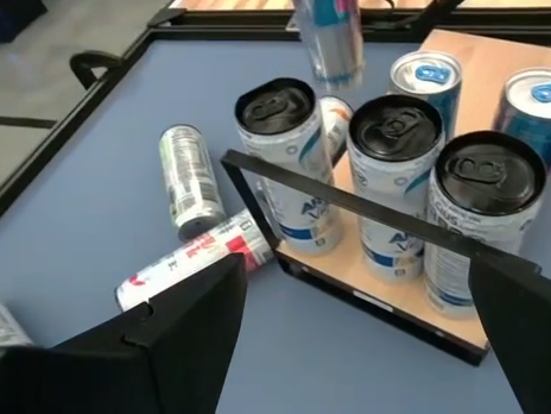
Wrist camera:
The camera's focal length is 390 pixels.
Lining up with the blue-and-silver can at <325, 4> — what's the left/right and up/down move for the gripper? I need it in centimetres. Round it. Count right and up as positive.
-1, 10
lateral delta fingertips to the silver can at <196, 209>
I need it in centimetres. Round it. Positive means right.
-15
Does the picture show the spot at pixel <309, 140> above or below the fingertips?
above
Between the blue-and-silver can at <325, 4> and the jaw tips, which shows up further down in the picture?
the jaw tips
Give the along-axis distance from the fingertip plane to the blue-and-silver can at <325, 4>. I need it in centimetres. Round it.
22
